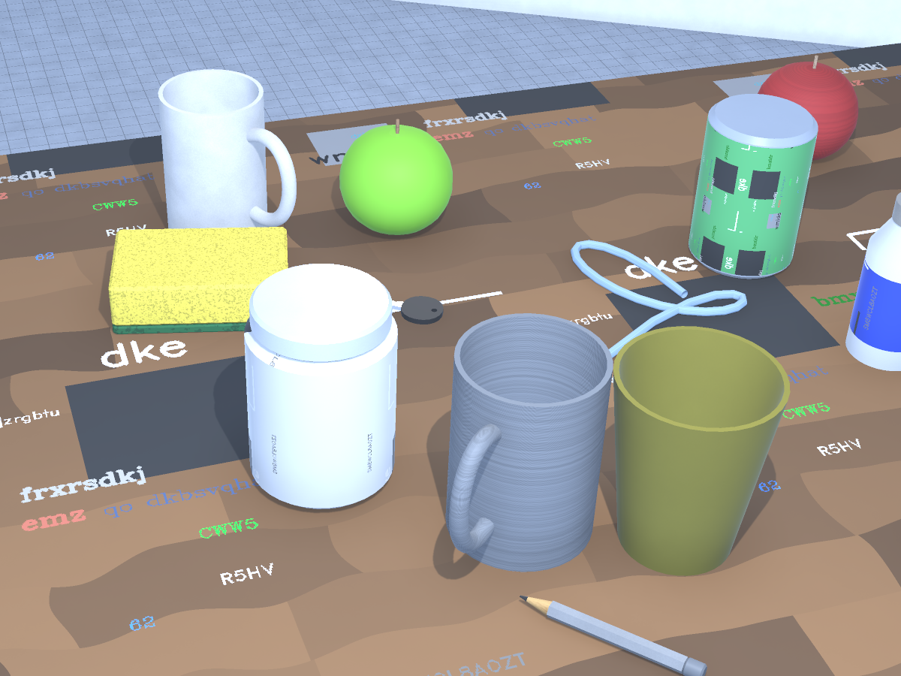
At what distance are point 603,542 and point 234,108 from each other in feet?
1.404

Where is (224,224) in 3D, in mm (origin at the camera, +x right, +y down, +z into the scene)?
(-155, -78, 1057)

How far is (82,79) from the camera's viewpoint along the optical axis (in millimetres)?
3252

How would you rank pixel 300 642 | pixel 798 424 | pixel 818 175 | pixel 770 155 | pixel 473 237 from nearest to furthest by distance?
pixel 300 642 < pixel 798 424 < pixel 770 155 < pixel 473 237 < pixel 818 175

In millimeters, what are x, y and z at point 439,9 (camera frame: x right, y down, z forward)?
(-26, -778, 3632)

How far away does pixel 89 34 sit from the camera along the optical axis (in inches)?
135.44

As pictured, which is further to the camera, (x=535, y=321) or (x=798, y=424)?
(x=798, y=424)

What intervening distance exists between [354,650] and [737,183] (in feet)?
1.437

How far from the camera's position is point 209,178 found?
103.4 centimetres

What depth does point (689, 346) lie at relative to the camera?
0.829 meters

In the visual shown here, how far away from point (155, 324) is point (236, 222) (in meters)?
0.111

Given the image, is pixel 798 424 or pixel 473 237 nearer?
pixel 798 424

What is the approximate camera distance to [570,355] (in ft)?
2.725

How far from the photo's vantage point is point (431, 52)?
343.6 cm

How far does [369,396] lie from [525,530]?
109mm

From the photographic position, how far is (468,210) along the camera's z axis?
113.4 centimetres

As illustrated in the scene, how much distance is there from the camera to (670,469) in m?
0.776

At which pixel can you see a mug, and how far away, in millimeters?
(220,152), 1024 millimeters
